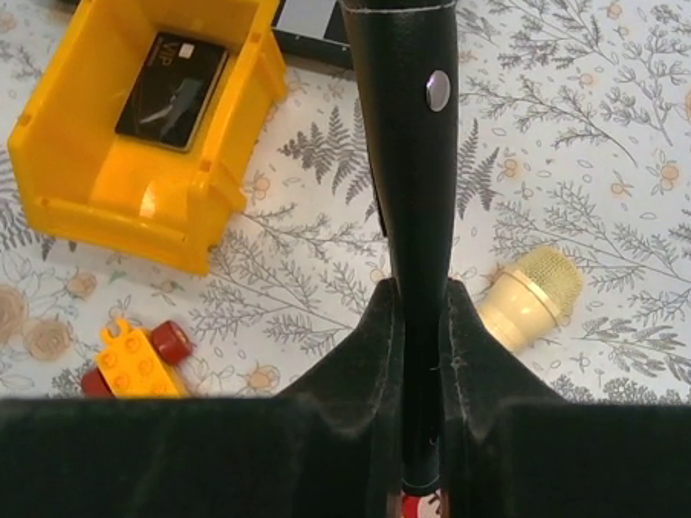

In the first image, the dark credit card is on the left.
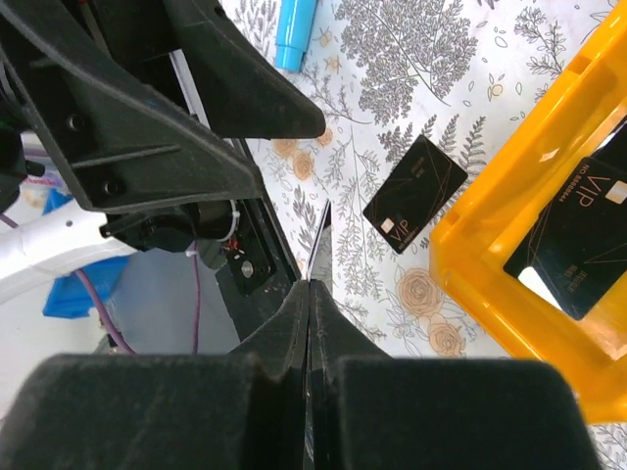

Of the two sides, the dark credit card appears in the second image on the right.
